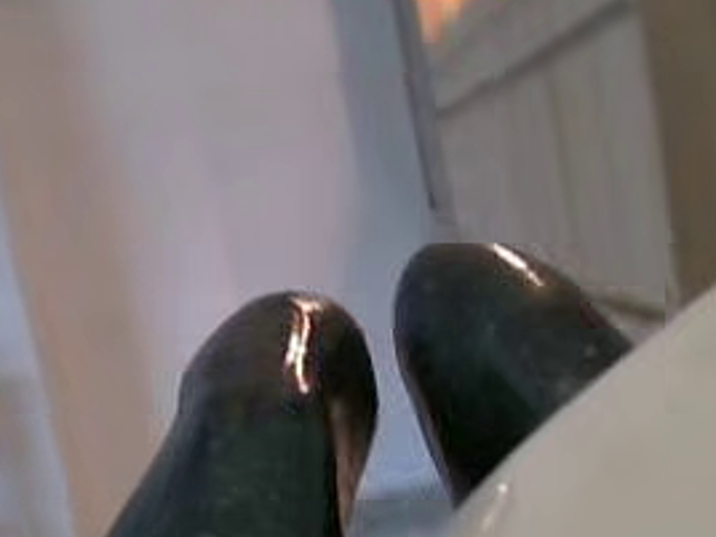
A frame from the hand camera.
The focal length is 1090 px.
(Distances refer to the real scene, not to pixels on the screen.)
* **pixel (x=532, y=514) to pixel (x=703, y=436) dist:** 14 millimetres
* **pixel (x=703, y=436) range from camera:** 73 millimetres
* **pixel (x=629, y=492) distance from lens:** 74 millimetres
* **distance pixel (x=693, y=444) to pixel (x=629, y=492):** 5 millimetres
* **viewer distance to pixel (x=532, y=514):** 80 millimetres
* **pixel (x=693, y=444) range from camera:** 73 millimetres
